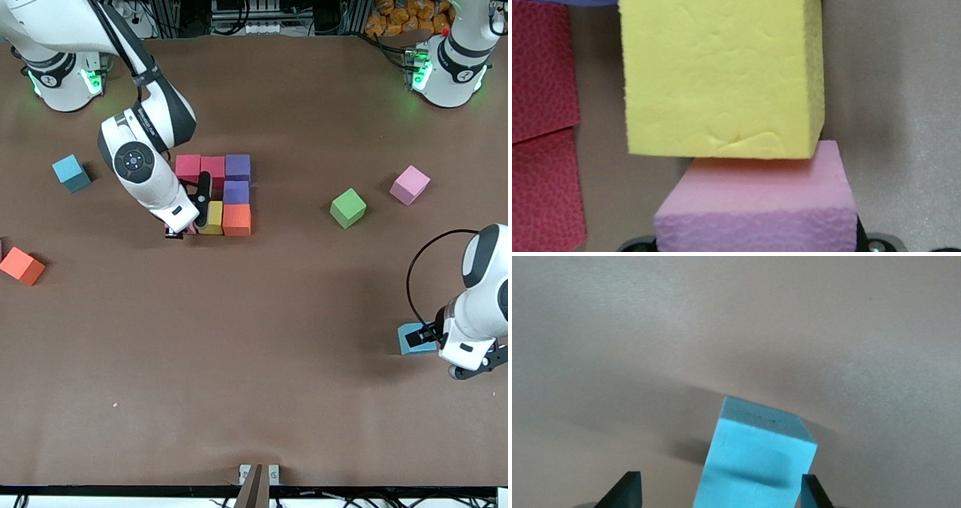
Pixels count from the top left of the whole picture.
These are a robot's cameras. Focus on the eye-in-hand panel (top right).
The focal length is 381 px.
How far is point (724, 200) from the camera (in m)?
0.118
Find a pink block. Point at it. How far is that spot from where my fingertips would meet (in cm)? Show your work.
Where the fingertips would meet: at (767, 210), depth ≈ 16.4 cm
Pink block: at (756, 232), depth ≈ 11.4 cm
Forward = object depth − fingertip depth = 11.4 − 16.4 = -5.0 cm
Right of the fingertips ≈ 0.0 cm
Down from the fingertips ≈ -1.1 cm
Total distance = √(forward² + right² + down²) = √((-5.0)² + 0.0² + (-1.1)²) = 5.1 cm
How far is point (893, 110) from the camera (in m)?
0.170
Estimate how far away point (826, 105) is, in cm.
17.4
